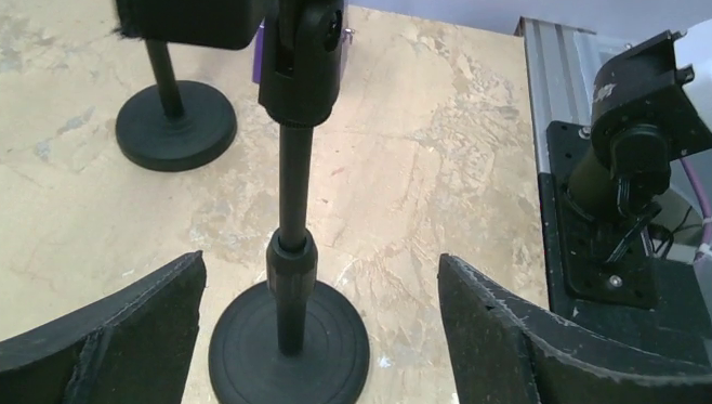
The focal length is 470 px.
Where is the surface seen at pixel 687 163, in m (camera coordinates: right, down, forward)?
(0.331, -0.039, 0.466)

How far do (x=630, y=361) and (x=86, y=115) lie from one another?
487 mm

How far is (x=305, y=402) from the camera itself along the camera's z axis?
11.71 inches

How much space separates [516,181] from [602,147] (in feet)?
0.35

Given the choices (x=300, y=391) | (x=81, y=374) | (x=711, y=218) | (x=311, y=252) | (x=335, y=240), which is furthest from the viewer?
(x=711, y=218)

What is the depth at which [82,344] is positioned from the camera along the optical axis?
7.9 centimetres

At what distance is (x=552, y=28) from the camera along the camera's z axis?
0.61 metres

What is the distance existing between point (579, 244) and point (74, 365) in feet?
1.30

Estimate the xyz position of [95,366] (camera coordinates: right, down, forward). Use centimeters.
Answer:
(-4.6, 2.9, 8.1)

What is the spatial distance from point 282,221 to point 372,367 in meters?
0.18

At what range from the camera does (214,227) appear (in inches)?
14.92

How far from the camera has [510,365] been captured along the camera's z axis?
87mm

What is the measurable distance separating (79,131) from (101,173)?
6.0 centimetres

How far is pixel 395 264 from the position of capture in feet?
1.24

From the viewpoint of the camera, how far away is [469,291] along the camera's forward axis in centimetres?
11.3

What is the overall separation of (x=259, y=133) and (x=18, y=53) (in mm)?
284

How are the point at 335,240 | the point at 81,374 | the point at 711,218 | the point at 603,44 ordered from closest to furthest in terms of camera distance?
the point at 81,374 < the point at 335,240 < the point at 711,218 < the point at 603,44

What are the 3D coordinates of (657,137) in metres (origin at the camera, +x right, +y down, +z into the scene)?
(0.202, -0.044, 0.312)

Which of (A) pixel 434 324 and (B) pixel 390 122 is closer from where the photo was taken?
(A) pixel 434 324

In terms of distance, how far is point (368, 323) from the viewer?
1.137ft

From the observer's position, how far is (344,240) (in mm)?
386

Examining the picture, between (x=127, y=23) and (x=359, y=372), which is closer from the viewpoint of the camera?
(x=127, y=23)

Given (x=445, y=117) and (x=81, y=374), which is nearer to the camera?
(x=81, y=374)
